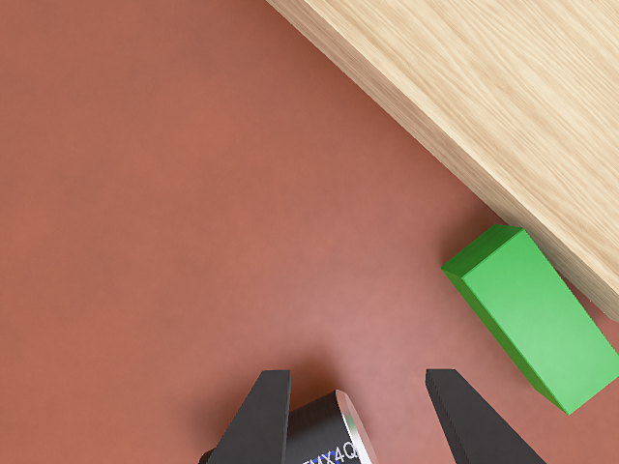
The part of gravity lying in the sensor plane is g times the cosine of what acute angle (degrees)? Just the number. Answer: 84
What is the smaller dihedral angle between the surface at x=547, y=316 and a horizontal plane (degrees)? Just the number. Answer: 0
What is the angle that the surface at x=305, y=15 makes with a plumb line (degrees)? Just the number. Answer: 0
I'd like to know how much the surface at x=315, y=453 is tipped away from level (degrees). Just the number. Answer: 42
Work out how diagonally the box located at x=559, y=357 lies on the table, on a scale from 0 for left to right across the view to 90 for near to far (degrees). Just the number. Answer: 51
